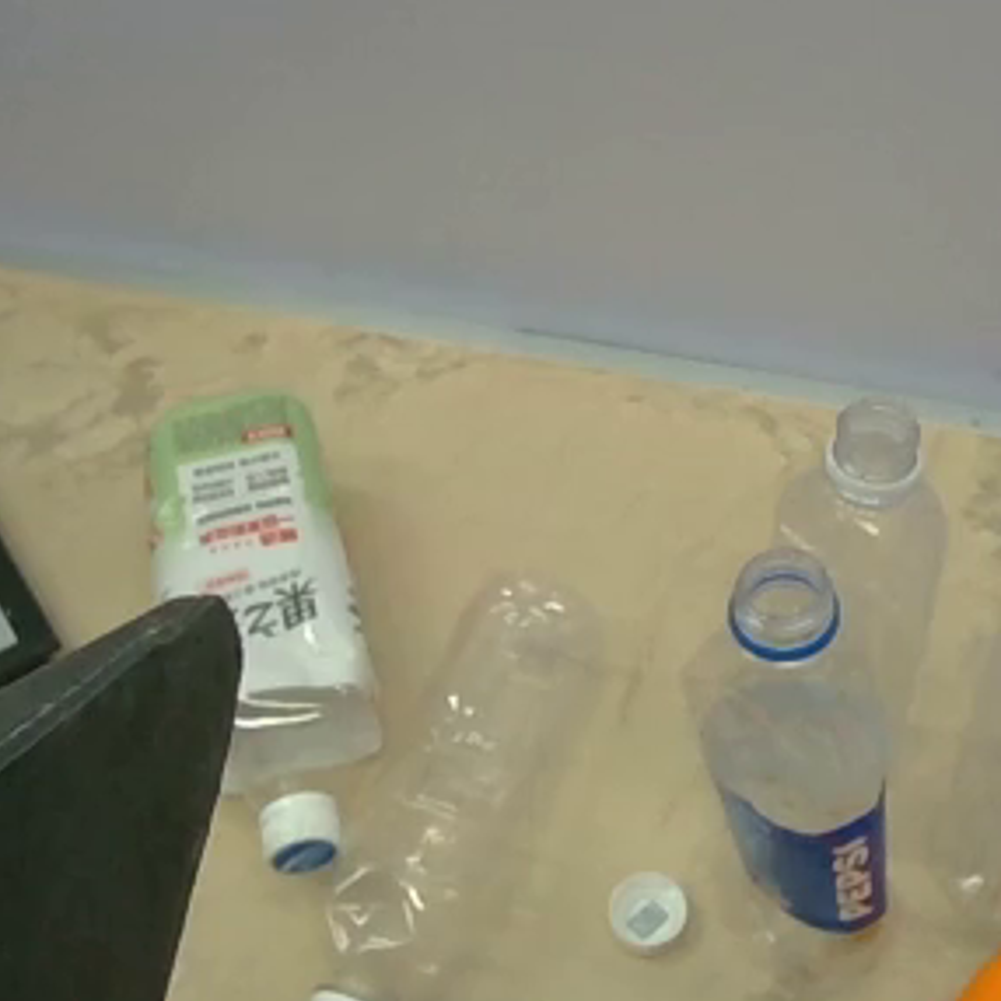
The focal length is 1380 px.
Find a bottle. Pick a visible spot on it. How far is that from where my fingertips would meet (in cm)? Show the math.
Where the fingertips would meet: at (627, 624), depth: about 14.9 cm
Bottle: at (509, 698), depth: about 55.0 cm
Forward = object depth - fingertip depth = 55.0 - 14.9 = 40.1 cm
Right of the fingertips: about -5.1 cm
Down from the fingertips: about 7.8 cm
Distance = sqrt(forward^2 + right^2 + down^2) = sqrt(40.1^2 + (-5.1)^2 + 7.8^2) = 41.2 cm
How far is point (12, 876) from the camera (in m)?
0.098
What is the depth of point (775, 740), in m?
0.407
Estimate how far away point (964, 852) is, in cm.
55.8
